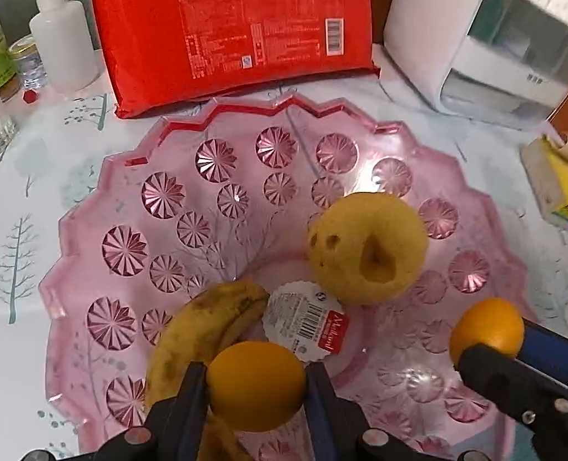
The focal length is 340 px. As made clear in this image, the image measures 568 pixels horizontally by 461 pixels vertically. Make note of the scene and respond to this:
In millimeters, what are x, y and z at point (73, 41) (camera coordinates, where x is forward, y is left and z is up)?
(278, 216, 219)

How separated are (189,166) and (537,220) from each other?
367 mm

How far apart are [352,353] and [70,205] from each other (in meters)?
0.243

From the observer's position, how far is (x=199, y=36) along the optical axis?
256 millimetres

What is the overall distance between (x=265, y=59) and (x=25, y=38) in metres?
0.309

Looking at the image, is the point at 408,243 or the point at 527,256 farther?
the point at 527,256

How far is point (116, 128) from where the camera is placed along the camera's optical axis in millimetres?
290

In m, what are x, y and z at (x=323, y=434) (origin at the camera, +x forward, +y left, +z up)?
(0.081, -0.012, -0.055)

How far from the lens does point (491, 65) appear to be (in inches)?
11.35

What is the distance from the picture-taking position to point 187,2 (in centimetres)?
23.2

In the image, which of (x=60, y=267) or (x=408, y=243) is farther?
(x=408, y=243)

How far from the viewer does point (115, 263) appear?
170 millimetres

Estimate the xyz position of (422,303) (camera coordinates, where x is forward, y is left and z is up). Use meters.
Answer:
(0.215, -0.095, -0.046)

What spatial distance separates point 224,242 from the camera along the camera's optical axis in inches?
8.85

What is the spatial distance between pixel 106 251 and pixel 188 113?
0.615 feet

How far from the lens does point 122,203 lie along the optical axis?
18.1 centimetres

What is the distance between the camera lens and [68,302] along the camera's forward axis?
5.41 inches

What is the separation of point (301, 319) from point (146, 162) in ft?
0.451

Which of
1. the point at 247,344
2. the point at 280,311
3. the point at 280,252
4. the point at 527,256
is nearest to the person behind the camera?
the point at 247,344

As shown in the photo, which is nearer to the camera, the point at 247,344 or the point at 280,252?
the point at 247,344

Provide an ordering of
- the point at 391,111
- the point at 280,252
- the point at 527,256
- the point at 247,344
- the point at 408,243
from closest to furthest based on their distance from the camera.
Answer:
the point at 247,344, the point at 408,243, the point at 280,252, the point at 527,256, the point at 391,111

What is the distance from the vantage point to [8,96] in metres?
0.307

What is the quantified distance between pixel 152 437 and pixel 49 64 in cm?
39.7
